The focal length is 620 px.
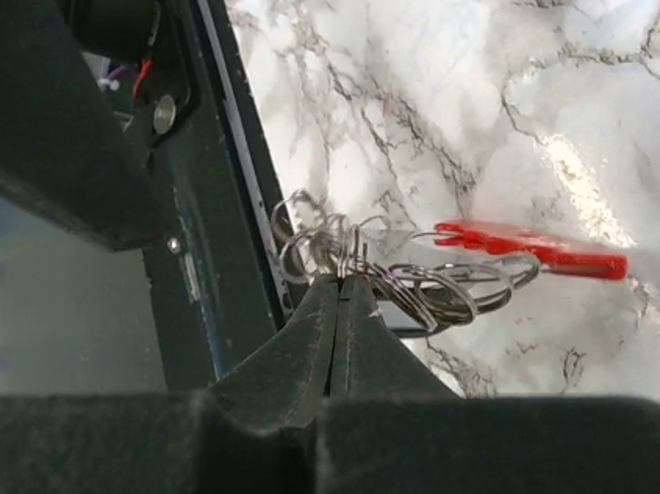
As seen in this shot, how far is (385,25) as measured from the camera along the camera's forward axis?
31.6 cm

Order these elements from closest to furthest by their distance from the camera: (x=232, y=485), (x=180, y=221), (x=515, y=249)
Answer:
(x=232, y=485) < (x=515, y=249) < (x=180, y=221)

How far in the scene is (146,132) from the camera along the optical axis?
1.619 feet

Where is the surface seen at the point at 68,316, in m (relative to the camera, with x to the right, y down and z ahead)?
(-0.241, 0.063, 0.585)

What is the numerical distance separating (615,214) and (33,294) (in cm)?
60.3

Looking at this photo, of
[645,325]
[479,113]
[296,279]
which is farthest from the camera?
[296,279]

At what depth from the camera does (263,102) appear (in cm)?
39.1

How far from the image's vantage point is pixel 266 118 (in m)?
0.387

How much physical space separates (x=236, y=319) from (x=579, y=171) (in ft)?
0.776

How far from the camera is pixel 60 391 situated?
1.919 feet

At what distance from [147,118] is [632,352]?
15.78 inches

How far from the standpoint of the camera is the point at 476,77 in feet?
0.891

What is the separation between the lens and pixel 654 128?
0.214 metres

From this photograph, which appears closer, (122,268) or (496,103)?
(496,103)

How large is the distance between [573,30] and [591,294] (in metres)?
0.107

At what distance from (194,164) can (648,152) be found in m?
0.314

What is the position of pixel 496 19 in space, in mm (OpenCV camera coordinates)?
(75, -102, 265)

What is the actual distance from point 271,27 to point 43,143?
0.306 meters

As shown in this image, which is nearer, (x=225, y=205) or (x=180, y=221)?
(x=225, y=205)

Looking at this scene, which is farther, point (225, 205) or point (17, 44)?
point (225, 205)

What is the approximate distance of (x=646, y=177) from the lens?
215 mm

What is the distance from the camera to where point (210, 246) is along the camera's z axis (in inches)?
16.62

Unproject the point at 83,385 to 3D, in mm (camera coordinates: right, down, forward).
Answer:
(-212, 118, 549)
